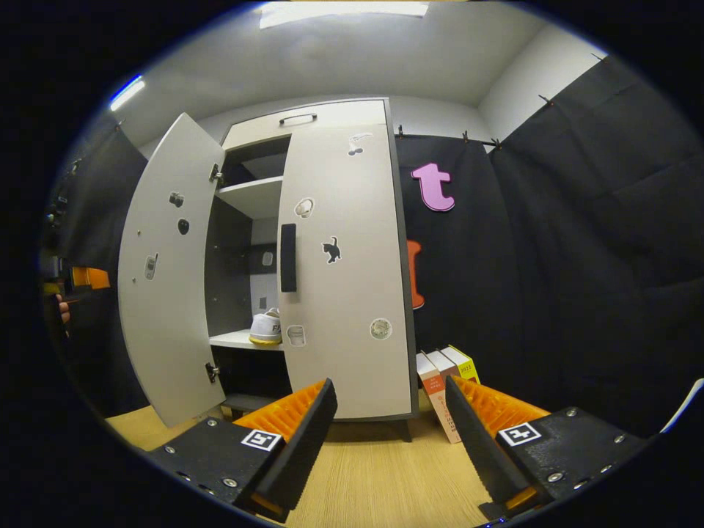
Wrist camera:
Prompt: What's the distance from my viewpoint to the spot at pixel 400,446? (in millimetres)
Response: 404 millimetres.

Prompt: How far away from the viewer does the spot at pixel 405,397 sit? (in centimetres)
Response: 41.2 centimetres.

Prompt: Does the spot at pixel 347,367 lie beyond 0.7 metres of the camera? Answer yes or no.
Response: No.

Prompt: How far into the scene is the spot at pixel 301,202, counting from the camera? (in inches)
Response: 19.7 inches.

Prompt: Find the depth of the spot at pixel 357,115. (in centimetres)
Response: 55.2 centimetres.

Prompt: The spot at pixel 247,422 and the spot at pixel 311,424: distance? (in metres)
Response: 0.034 metres.

